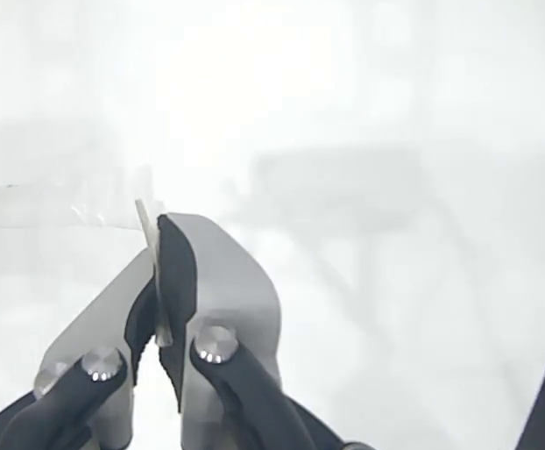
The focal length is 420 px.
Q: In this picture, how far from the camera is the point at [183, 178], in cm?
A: 20.8 centimetres.
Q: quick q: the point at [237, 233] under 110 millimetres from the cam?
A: No.
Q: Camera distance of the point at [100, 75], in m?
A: 0.200 metres.
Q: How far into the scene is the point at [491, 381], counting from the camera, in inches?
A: 8.6 inches.
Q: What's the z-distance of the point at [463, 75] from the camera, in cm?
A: 19.1 centimetres.
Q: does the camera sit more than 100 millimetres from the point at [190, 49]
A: Yes.
